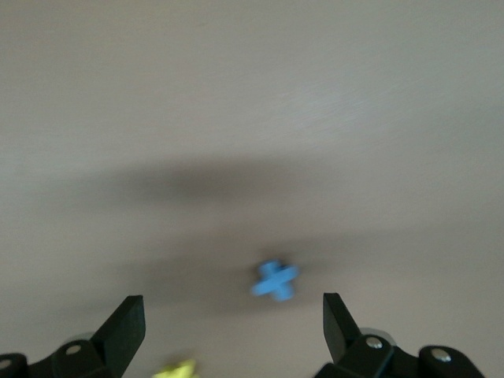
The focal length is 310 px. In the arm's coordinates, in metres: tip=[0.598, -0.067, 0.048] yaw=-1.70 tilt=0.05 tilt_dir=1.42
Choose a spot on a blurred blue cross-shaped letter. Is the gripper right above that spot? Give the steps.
Blurred blue cross-shaped letter: pixel (275, 280)
Going straight down, the gripper lands at: (241, 265)
Gap right in the image: about 0.023 m
Gap up in the image: about -0.009 m
Image right, in the arm's axes = (cos(yaw), sin(yaw)) = (cos(-1.70), sin(-1.70)) = (-0.129, -0.992)
Image up, in the arm's axes = (-sin(yaw), cos(yaw)) = (0.992, -0.129)
Move = gap right * image right + gap up * image up = 0.023 * (-0.129, -0.992) + (-0.009) * (0.992, -0.129) = (-0.012, -0.022) m
New position = tip + move = (0.598, -0.067) + (-0.012, -0.022) = (0.586, -0.089) m
Distance to move = sqrt((-0.012)^2 + (-0.022)^2) = 0.025 m
Lined up (within 0.02 m)? 0.025 >= 0.02, so no
